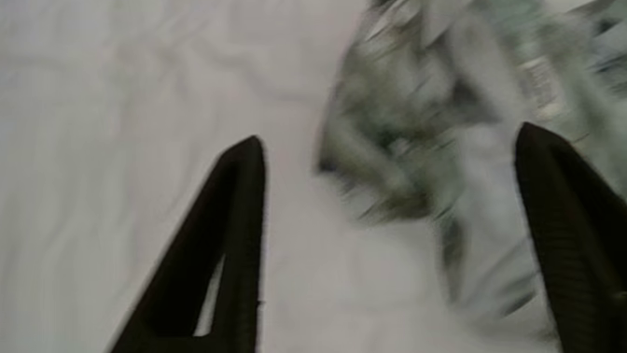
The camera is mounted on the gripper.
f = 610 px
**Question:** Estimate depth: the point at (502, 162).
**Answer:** 40.9 centimeters

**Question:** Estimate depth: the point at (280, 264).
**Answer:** 47.7 centimeters

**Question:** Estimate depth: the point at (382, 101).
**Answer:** 41.1 centimeters

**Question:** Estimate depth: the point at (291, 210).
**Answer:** 49.0 centimeters

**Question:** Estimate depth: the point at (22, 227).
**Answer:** 56.0 centimeters

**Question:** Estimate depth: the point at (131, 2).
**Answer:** 62.3 centimeters

